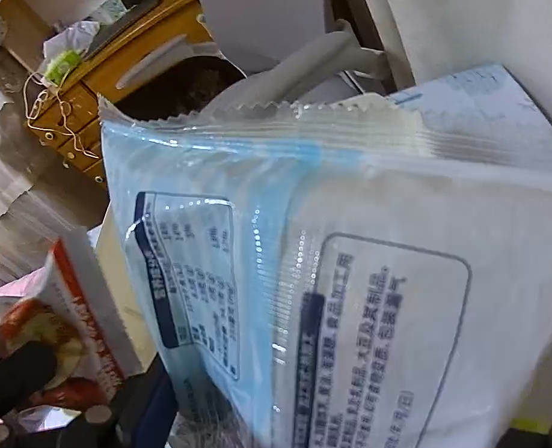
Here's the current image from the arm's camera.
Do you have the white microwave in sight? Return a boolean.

False

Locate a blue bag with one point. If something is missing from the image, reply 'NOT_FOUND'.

[370, 289]

